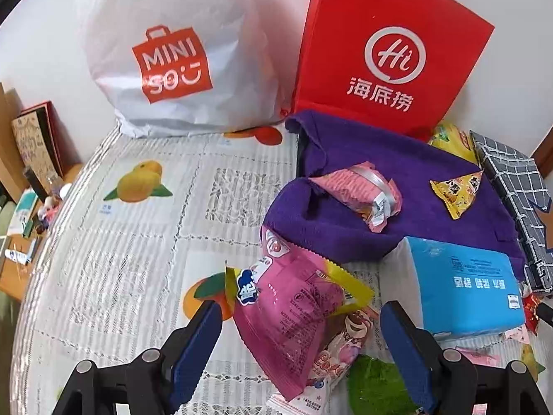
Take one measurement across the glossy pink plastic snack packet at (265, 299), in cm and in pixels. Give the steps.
Actual size: about 7.4 cm
Edge pixels: (234, 277), (322, 339)
Size in the image = sqrt((322 - 234)^2 + (339 - 277)^2) = 108 px
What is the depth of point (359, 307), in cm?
18.4
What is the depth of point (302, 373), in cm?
14.6
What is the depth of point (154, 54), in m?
0.196
